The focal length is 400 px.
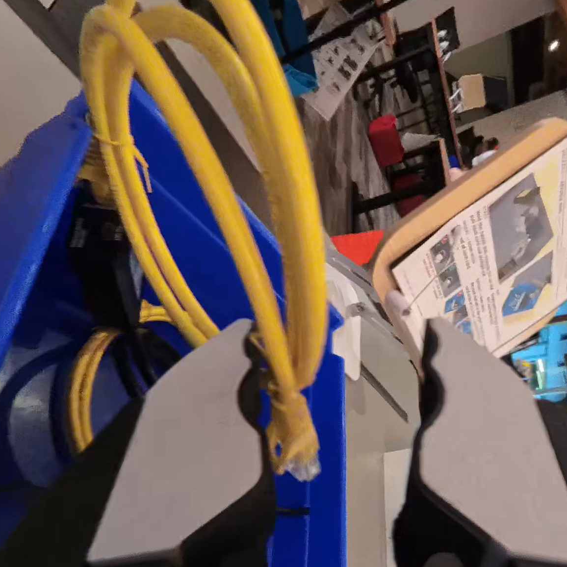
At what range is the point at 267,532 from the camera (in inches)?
2.76

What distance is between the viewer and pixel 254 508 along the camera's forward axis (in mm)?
65

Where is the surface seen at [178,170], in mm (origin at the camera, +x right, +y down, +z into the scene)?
(-44, -49, 206)

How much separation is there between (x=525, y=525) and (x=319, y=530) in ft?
0.702

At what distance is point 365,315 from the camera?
604mm

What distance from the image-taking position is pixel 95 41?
0.126 m

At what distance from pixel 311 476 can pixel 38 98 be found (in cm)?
25.8

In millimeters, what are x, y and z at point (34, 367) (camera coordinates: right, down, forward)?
(-118, 45, 212)

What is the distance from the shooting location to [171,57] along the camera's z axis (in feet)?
1.287

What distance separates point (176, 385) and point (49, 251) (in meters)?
0.174

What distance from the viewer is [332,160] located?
310.0 cm

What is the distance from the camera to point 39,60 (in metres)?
0.275

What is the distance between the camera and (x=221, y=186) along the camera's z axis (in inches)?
3.51

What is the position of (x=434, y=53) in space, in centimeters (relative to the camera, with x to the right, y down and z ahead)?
(146.6, -206.6, 389.0)

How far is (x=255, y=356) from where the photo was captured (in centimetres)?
11.5
